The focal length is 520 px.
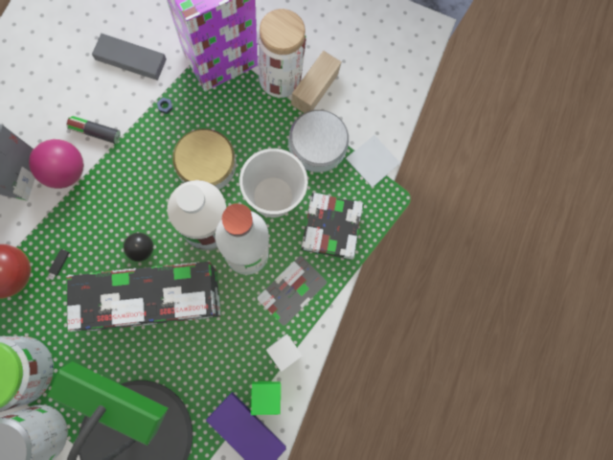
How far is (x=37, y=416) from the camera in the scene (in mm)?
614

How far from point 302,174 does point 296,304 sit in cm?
17.9

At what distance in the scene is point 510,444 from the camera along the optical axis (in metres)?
1.426

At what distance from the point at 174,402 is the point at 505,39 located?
1527 millimetres

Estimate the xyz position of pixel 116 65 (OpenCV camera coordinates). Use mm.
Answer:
(-278, -240, 758)

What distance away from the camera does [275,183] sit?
744mm

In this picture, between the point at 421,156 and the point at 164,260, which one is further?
the point at 421,156

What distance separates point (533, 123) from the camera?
1613 mm

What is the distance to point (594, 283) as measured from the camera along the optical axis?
60.24 inches

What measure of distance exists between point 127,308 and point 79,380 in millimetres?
196

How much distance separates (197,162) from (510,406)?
1.183m

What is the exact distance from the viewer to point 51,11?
2.538 ft

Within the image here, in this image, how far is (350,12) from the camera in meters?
0.809

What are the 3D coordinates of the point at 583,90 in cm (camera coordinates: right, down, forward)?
(88.0, -44.2, 164.7)

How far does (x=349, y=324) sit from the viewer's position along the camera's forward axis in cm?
145.6

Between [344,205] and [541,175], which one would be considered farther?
[541,175]

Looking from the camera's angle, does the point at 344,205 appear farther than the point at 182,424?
Yes
